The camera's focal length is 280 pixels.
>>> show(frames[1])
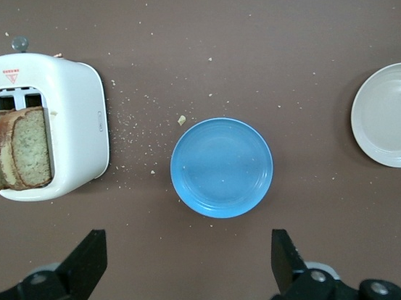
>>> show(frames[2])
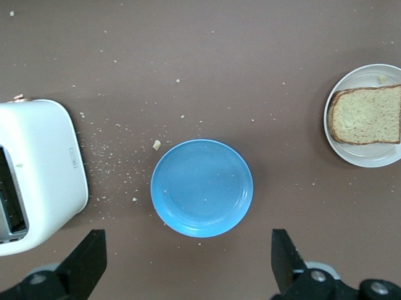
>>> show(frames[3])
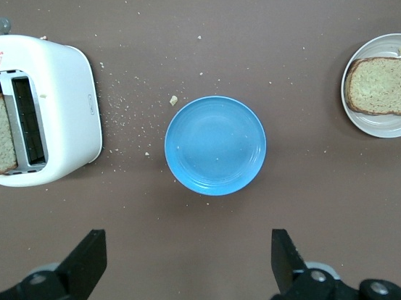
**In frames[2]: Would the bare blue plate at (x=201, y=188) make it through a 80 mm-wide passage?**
no

